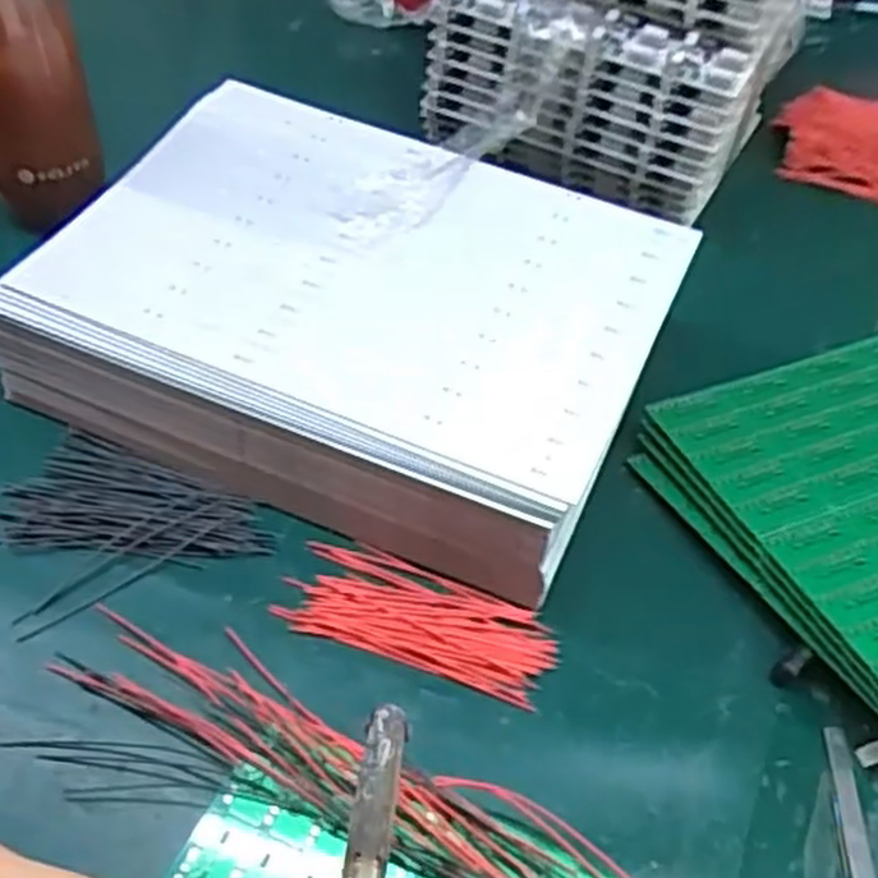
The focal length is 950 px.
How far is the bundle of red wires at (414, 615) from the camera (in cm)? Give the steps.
Edge pixels: (288, 579), (553, 668)
Real size: about 14.1 cm
Size in pixels = sqrt((553 - 288)^2 + (668 - 579)^2) = 280 px
Depth = focal length * real size / size in pixels = 950 * 14.1 / 280 = 47.8 cm
